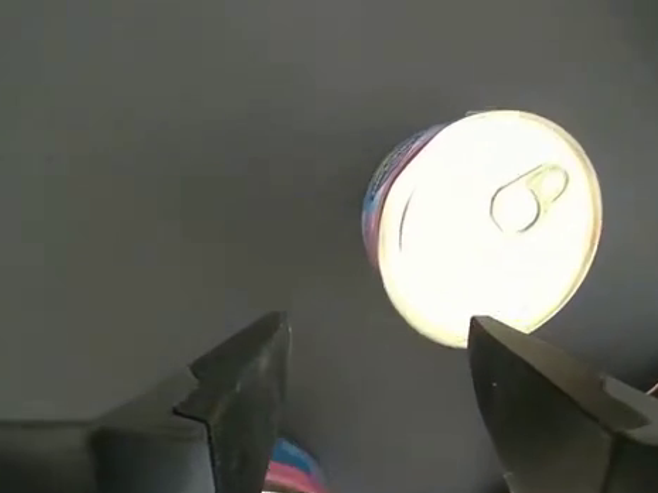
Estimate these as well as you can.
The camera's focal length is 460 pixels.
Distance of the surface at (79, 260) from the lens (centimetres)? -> 18.0
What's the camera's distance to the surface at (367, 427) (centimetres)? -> 21.5
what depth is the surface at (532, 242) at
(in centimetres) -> 15.2
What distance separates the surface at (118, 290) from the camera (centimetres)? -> 18.4
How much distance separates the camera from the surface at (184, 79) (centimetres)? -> 17.1
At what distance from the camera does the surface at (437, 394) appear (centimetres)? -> 21.6
